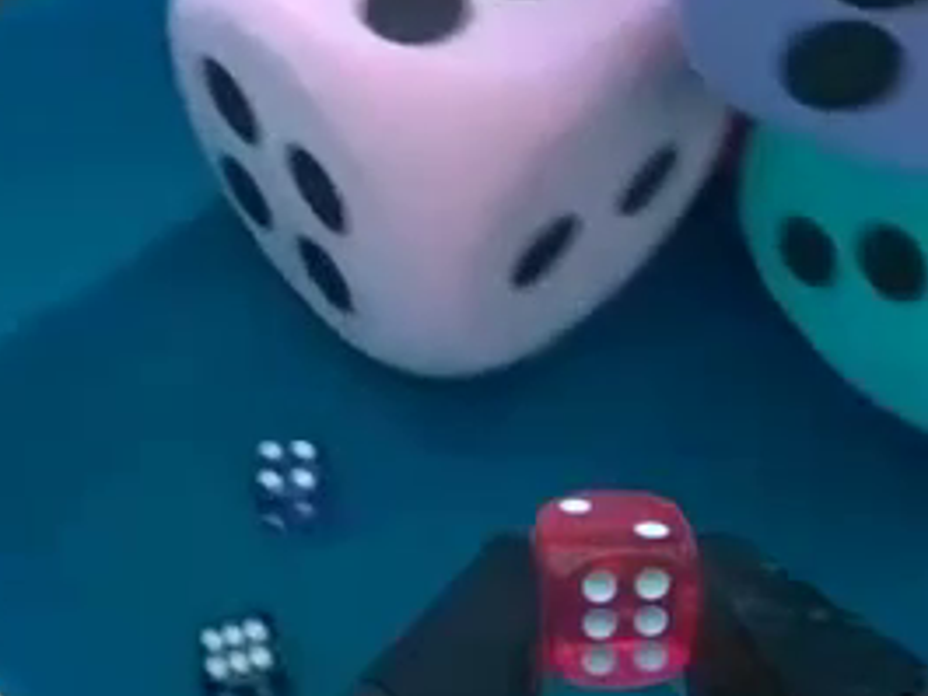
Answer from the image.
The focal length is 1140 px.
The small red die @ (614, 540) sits 0.097 m from the camera.
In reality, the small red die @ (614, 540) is 0.013 m wide.
